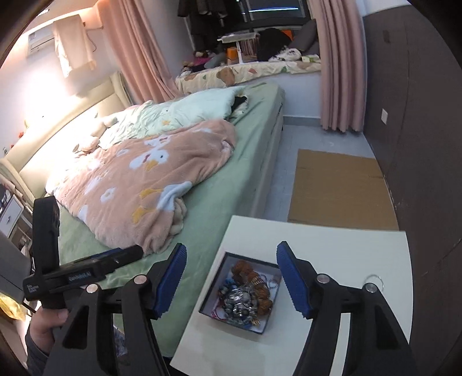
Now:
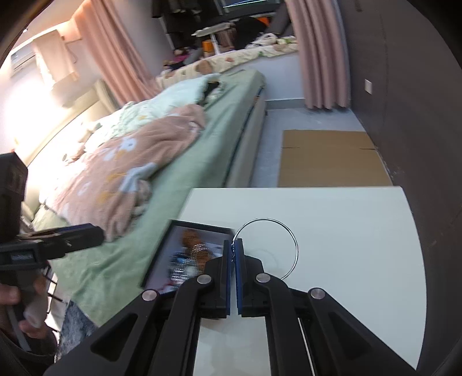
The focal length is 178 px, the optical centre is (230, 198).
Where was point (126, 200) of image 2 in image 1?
[164, 219]
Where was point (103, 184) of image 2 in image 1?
[136, 198]
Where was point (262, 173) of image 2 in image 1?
[276, 192]
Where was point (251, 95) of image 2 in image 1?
[274, 113]
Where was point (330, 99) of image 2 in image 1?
[345, 122]
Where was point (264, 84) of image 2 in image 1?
[284, 100]
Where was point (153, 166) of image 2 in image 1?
[189, 185]
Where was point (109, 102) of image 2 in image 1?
[124, 96]
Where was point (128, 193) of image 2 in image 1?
[165, 211]
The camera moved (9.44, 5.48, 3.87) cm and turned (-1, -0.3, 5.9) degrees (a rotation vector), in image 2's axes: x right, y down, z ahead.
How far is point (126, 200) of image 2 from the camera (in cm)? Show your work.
Same point in image 1: (164, 219)
Lens distortion: too large to triangulate
Estimated depth ~ 37.1 cm
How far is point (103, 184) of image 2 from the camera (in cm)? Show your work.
Same point in image 1: (136, 198)
Lens distortion: too large to triangulate
Estimated depth ~ 38.5 cm
